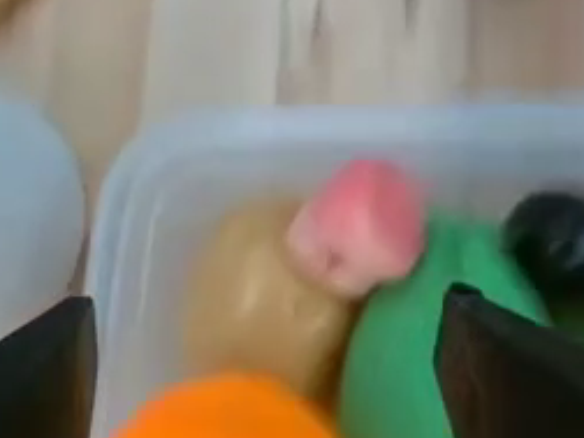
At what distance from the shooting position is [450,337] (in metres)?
0.104

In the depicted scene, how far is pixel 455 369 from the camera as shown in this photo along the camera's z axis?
0.102m

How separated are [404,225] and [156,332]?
0.065 m

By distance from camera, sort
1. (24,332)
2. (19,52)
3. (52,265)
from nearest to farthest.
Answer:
(24,332) → (52,265) → (19,52)

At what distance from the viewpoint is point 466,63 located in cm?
21.4

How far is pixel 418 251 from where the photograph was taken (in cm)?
16.3

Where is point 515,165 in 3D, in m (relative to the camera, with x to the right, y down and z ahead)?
(0.047, -0.012, 0.168)

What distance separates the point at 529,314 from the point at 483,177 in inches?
1.21

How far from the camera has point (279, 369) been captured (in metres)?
0.171

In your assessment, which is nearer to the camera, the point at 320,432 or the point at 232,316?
the point at 320,432

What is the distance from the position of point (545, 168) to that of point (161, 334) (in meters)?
0.095

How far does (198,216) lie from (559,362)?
0.368 feet

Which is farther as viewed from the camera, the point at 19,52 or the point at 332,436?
the point at 19,52

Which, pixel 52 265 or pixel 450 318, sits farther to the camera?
pixel 52 265

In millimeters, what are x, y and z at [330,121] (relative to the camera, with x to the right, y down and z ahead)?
(8, -21, 164)

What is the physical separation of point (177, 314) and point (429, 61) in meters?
0.101

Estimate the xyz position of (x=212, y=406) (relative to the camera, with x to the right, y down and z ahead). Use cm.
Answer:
(-1.6, 3.6, 14.4)

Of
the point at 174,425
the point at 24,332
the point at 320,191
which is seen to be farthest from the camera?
the point at 320,191

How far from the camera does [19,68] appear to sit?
24.3 cm

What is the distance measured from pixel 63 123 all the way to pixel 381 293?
0.126m

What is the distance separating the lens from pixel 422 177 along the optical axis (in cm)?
17.1

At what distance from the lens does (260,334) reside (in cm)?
17.1

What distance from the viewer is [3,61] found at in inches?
9.66
